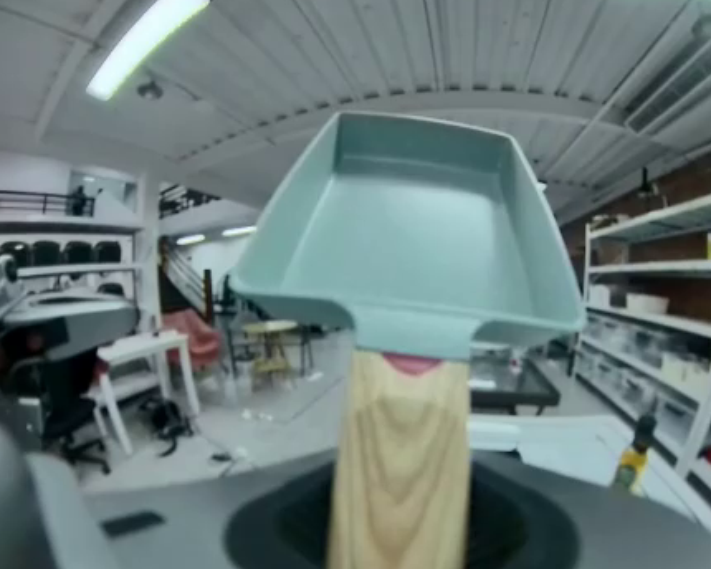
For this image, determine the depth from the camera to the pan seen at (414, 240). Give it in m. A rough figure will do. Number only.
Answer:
0.14
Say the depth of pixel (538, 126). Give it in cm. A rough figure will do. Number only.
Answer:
201
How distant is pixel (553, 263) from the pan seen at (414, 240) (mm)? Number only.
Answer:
77
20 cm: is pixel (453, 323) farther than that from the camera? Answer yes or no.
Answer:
no
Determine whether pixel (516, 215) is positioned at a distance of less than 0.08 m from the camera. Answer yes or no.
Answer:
no
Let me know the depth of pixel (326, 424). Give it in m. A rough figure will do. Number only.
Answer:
1.95
